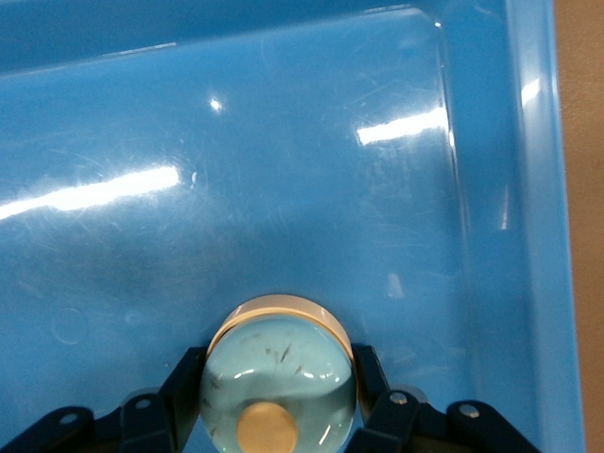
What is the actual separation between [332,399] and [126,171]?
4.71 inches

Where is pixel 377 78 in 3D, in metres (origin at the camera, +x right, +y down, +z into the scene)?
(0.029, -0.058, 0.142)

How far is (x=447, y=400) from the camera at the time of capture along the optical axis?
0.155m

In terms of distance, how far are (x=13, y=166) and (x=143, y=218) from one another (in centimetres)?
5.9

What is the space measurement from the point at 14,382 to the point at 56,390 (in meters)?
0.019

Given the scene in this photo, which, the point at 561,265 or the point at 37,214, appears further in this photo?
the point at 37,214

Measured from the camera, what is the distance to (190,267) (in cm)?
15.4

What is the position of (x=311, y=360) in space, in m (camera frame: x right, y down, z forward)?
(0.003, 0.045, 0.124)

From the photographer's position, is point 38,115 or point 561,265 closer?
point 561,265

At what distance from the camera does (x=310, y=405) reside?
0.392 ft

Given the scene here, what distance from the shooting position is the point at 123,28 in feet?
0.442

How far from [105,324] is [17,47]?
4.51 inches

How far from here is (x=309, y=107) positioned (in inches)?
5.69

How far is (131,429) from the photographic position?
9.8 centimetres

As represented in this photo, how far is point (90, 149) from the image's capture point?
15.0 cm

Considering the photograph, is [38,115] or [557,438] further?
[38,115]

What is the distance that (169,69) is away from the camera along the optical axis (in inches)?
5.72
